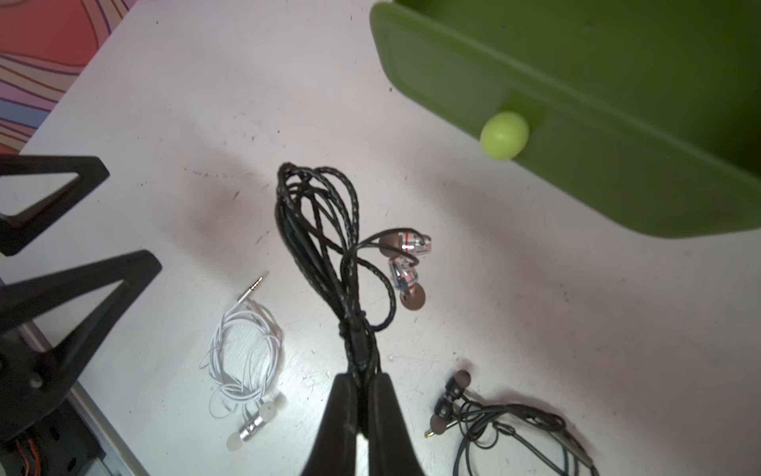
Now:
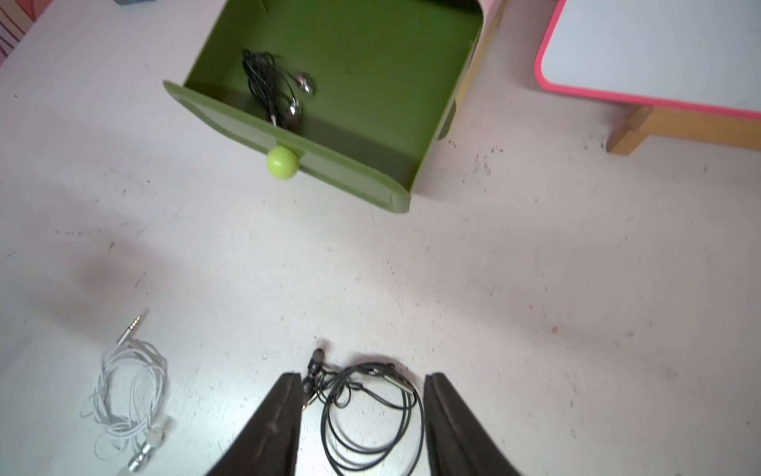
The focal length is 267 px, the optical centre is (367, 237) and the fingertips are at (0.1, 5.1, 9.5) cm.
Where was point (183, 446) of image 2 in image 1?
[291, 428]
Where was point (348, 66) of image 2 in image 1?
[588, 19]
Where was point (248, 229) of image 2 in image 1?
[385, 206]
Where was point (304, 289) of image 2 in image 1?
[446, 292]
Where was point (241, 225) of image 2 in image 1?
[377, 200]
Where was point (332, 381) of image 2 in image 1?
[475, 414]
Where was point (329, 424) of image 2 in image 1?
[466, 463]
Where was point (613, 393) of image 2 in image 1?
out of view
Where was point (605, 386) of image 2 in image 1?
out of view
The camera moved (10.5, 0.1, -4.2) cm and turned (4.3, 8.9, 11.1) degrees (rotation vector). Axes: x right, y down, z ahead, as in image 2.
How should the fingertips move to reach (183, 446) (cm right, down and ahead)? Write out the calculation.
Same point in image 1: (291, 428)
Lens distortion: small
Corrected for the turn = (291, 428) rotated by (-4.3, -8.9, -11.1) degrees = (283, 488)
Shift in x = 283 − 183 = 100 px
Pixels from centre = 283 − 367 = -84 px
Depth = (focal length × move right − pixels from centre × move ahead) ÷ shift = (267 × 10.5 − (-84) × (-4.2)) ÷ 100 = (2803.5 − 352.8) ÷ 100 = 2450.7 ÷ 100 = 24.5 cm
Right of the camera ≈ -16.9 cm
Down from the camera ≈ 17.9 cm
Offset = (right, down, depth) − fingertips = (-16.9, 17.9, 24.5) − (0.1, 5.1, 9.5) = (-17.0, 12.8, 15.0) cm
Between the fingers? no
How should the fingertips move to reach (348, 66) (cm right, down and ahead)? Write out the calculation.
Same point in image 1: (588, 19)
Lens distortion: small
Corrected for the turn = (588, 19) rotated by (-4.3, -8.9, -11.1) degrees = (480, 39)
Shift in x = 480 − 348 = 132 px
Pixels from centre = 480 − 367 = 113 px
Depth = (focal length × move right − pixels from centre × move ahead) ÷ shift = (267 × 10.5 − 113 × (-4.2)) ÷ 132 = (2803.5 − (-474.6)) ÷ 132 = 3278.1 ÷ 132 = 24.8 cm
Right of the camera ≈ -1.7 cm
Down from the camera ≈ -14.8 cm
Offset = (right, down, depth) − fingertips = (-1.7, -14.8, 24.8) − (0.1, 5.1, 9.5) = (-1.8, -19.9, 15.3) cm
Between the fingers? no
